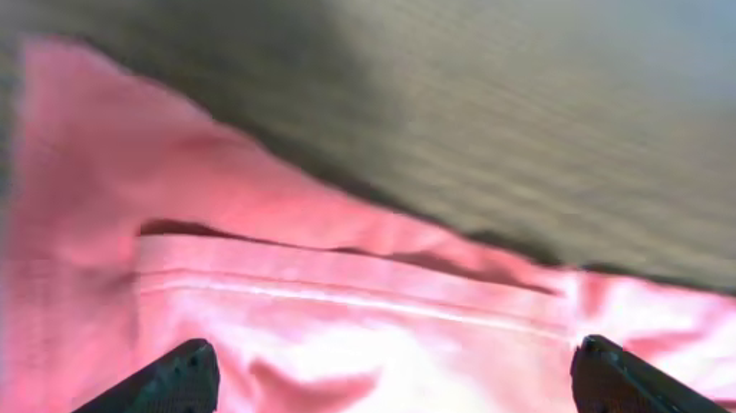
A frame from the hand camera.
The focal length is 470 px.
TCP approach distance the wrinkled red cloth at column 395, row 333 (metres)	0.080
